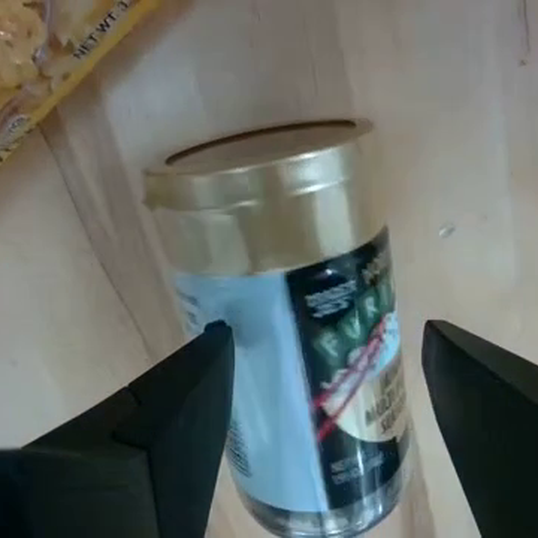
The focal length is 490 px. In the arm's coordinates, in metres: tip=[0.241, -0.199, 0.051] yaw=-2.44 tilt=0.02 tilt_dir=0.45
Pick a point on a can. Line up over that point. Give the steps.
Can: at (283, 372)
Going straight down, the gripper lands at: (337, 340)
Error right in the image ≈ -0.013 m
Error up in the image ≈ -0.007 m
Image right, in the arm's axes = (cos(yaw), sin(yaw)) = (cos(-2.44), sin(-2.44)) = (-0.764, -0.645)
Image up, in the arm's axes = (-sin(yaw), cos(yaw)) = (0.645, -0.764)
Move = error right × image right + error up × image up = -0.013 × (-0.764, -0.645) + (-0.007) × (0.645, -0.764) = (0.005, 0.014) m
Target = tip + move = (0.241, -0.199) + (0.005, 0.014) = (0.246, -0.185) m
Length of the move = √(0.005² + 0.014²) = 0.015 m
Already lined up (within 0.02 m)? 0.015 < 0.02, so yes
